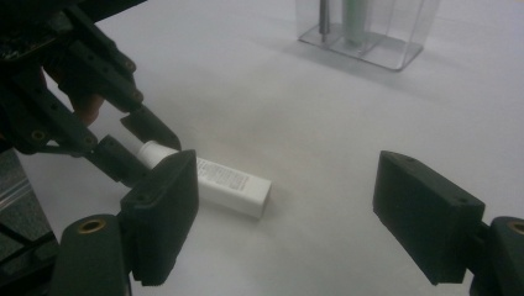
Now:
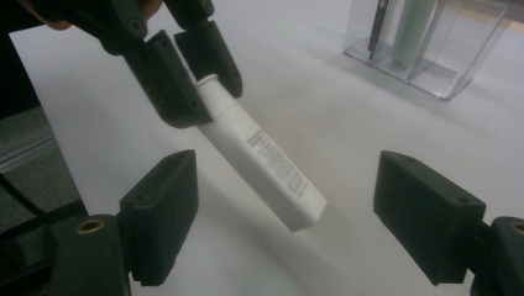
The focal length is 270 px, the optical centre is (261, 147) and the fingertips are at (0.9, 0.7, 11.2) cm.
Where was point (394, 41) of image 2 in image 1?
[342, 20]
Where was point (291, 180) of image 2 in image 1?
[232, 181]
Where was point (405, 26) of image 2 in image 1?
[349, 4]
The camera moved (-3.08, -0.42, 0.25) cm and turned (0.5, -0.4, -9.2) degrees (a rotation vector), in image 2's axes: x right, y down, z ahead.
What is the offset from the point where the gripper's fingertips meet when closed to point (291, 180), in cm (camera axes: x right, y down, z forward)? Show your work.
Match in image 1: (232, 181)
Lens distortion: small
Without the rotation = (232, 181) rotated by (-0.5, 0.4, 9.2) degrees = (229, 178)
Shift in x = 229 - 291 = -62 px
Pixels from centre = 229 - 261 = -32 px
Depth = (focal length * move right - pixels from centre * move ahead) / shift = (270 * (-3.08) - (-32) * 0.25) / (-62) = (-831.6 - (-8)) / (-62) = -823.6 / (-62) = 13.3 cm
Right of the camera = (x - centre x) * depth / focal length = (291 - 261) * 13.3 / 270 = 1.5 cm
Down from the camera = (y - centre y) * depth / focal length = (180 - 147) * 13.3 / 270 = 1.6 cm
From the fingertips = (right, down, depth) - fingertips = (1.5, 1.6, 13.3) - (0.9, 0.7, 11.2) = (0.6, 0.9, 2.1) cm
Between the fingers? no
